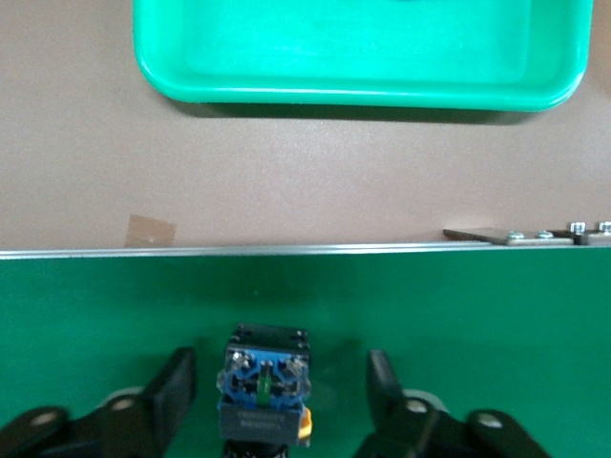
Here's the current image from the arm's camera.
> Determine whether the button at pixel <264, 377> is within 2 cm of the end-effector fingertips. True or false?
false
